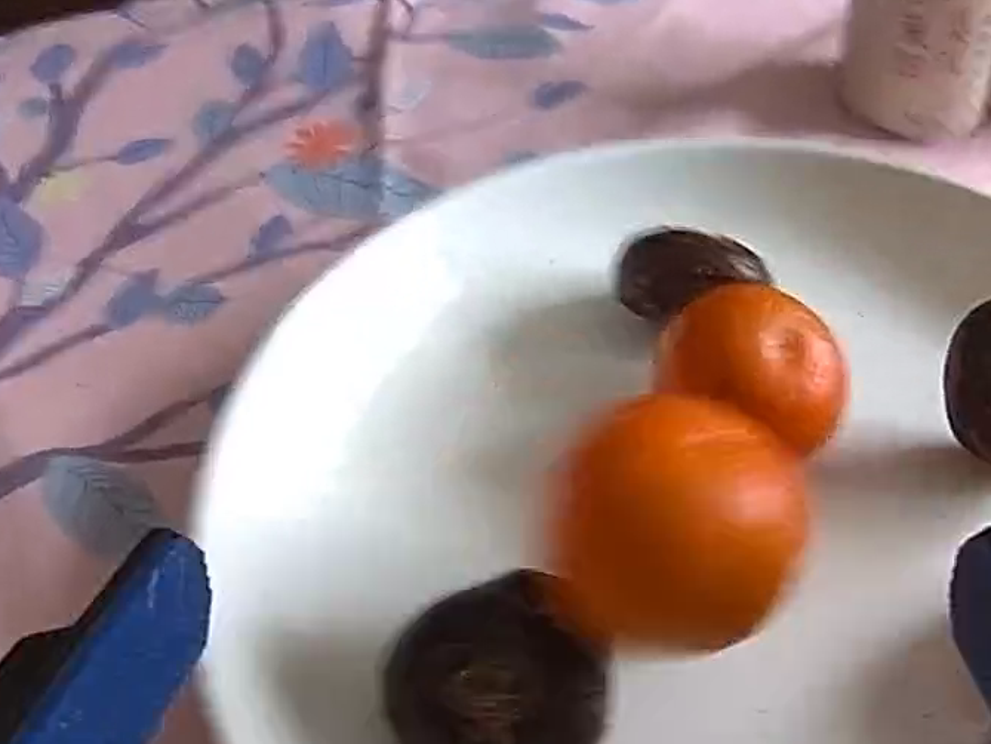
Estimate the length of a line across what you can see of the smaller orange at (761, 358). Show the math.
True size ≈ 4.4 cm
Endpoints: (676, 318), (848, 400)
Size in the image = √((848 − 676)² + (400 − 318)²) = 191 px
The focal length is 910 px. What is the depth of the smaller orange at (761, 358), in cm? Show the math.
Depth = focal length × true size / size in the image = 910 × 4.4 / 191 = 21.0 cm
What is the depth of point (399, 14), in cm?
40.4
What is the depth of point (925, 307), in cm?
25.7
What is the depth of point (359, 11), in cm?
40.5
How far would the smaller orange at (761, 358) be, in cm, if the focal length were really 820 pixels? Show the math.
Depth = focal length × true size / size in the image = 820 × 4.4 / 191 = 18.9 cm
